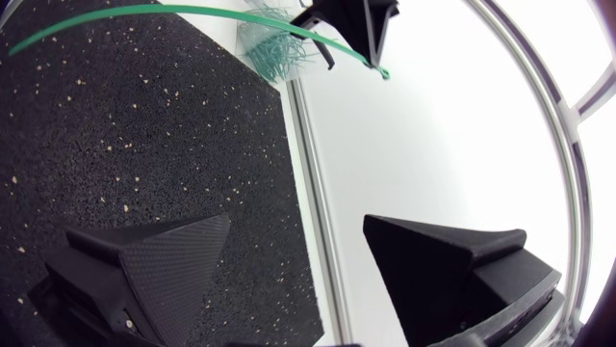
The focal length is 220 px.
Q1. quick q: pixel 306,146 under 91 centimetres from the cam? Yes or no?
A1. yes

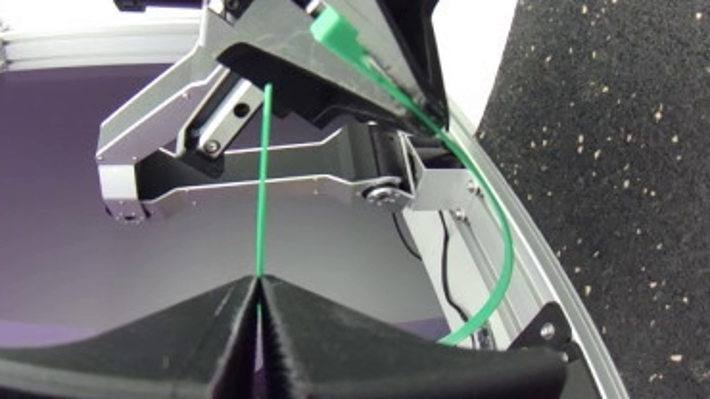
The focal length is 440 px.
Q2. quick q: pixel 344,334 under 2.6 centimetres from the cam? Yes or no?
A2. no

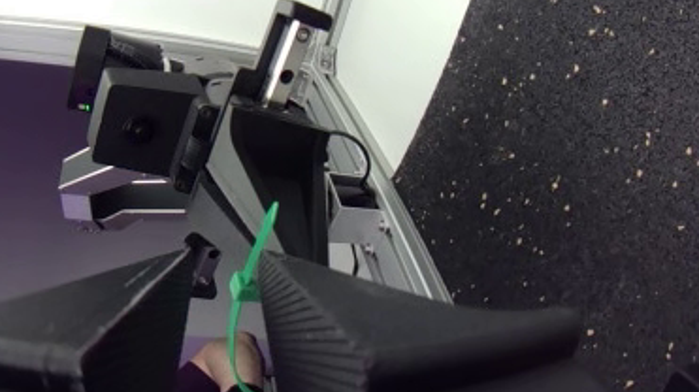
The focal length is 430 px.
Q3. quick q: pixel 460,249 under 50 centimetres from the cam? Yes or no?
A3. yes

